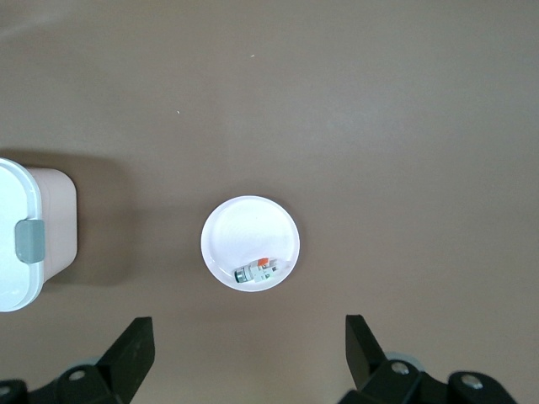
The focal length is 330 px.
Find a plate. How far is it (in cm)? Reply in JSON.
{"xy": [249, 227], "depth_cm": 61.8}
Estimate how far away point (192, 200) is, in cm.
62.0
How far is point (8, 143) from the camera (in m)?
0.617
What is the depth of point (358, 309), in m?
0.638
